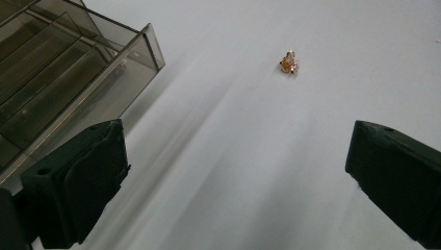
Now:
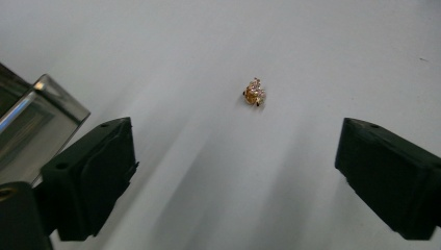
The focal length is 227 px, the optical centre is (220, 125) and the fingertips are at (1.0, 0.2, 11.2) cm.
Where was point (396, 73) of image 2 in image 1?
[413, 52]
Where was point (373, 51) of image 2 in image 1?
[393, 34]
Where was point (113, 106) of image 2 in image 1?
[168, 73]
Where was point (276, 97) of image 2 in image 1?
[308, 66]
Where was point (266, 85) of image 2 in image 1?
[300, 57]
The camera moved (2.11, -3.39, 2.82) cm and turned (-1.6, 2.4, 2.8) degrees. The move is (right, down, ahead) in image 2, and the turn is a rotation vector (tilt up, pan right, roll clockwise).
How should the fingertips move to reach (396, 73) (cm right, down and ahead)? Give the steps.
Same point in image 1: (413, 52)
Lens distortion: small
Corrected for the turn = (413, 52) rotated by (1.6, -2.4, -2.8) degrees = (395, 39)
Shift in y = 39 - 73 = -34 px
Pixels from centre = 39 - 125 = -86 px
Depth = (focal length * move down - pixels from centre * move ahead) / shift = (227 * (-3.39) - (-86) * 2.82) / (-34) = (-769.53 - (-242.52)) / (-34) = -527.01 / (-34) = 15.5 cm
Right of the camera ~ 12.2 cm
Down from the camera ~ -3.6 cm
Offset = (right, down, depth) - fingertips = (12.2, -3.6, 15.5) - (1.0, 0.2, 11.2) = (11.2, -3.8, 4.3) cm
Between the fingers? no
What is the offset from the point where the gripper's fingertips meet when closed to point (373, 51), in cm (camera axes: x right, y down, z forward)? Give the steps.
Same point in image 1: (393, 34)
Lens distortion: small
Corrected for the turn = (393, 34) rotated by (1.6, -2.4, -2.8) degrees = (376, 21)
Shift in y = 21 - 51 = -30 px
Pixels from centre = 21 - 125 = -104 px
Depth = (focal length * move down - pixels from centre * move ahead) / shift = (227 * (-3.39) - (-104) * 2.82) / (-30) = (-769.53 - (-293.28)) / (-30) = -476.25 / (-30) = 15.9 cm
Right of the camera ~ 10.9 cm
Down from the camera ~ -5.2 cm
Offset = (right, down, depth) - fingertips = (10.9, -5.2, 15.9) - (1.0, 0.2, 11.2) = (9.9, -5.4, 4.7) cm
Between the fingers? no
